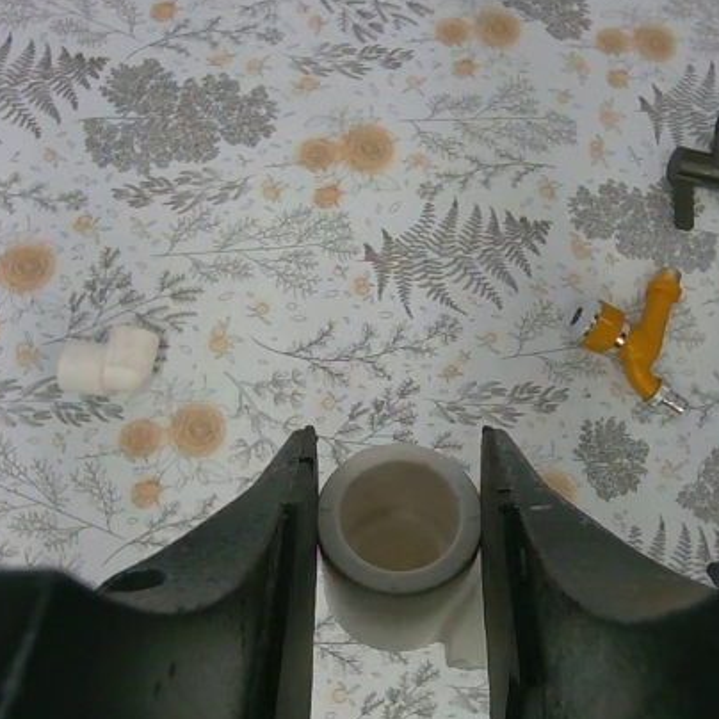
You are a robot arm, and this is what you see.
If this photo were flipped vertically, which side would the orange faucet be on, right or left?
(A) right (B) left

A

Which way would a fan aimed from the white elbow fitting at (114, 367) at the orange faucet push the air, left or right as seen by the camera?
(A) left (B) right

B

